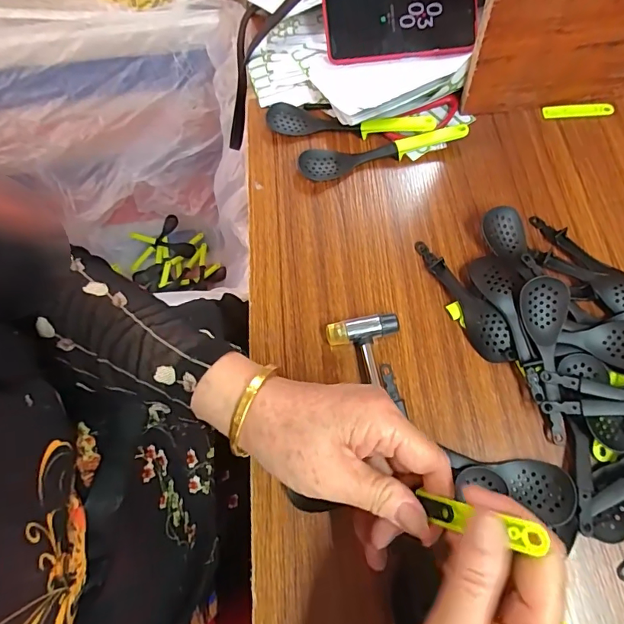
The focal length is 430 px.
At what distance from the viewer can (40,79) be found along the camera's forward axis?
89.6 centimetres

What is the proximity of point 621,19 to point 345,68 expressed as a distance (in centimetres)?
27.1

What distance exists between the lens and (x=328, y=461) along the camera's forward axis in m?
0.250

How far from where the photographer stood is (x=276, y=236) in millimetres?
414

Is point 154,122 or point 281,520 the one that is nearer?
point 281,520

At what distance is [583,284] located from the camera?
0.361 meters

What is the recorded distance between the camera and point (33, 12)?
2.875 feet

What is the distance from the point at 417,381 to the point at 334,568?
14.7cm

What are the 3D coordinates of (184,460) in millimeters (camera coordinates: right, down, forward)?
(-122, 143, 454)

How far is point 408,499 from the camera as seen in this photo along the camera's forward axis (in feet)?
0.836

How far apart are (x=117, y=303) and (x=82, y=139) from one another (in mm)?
830

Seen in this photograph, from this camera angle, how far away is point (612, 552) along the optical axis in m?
0.310

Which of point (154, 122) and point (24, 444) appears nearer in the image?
point (24, 444)

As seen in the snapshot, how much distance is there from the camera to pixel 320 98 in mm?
465

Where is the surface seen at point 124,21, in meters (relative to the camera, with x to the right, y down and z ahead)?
(-0.365, -0.572, 0.840)

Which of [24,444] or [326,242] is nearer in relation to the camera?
[24,444]

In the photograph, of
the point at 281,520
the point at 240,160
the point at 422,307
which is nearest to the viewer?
the point at 281,520

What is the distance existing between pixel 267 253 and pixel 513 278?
0.725 feet

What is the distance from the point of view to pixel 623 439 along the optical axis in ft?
1.050

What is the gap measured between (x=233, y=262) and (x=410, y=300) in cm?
86.5

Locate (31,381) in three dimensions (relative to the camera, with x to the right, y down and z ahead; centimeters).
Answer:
(-14.5, 3.4, 24.6)

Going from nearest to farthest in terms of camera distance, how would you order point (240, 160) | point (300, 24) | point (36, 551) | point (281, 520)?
point (36, 551) → point (281, 520) → point (300, 24) → point (240, 160)

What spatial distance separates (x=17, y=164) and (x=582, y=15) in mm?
1100
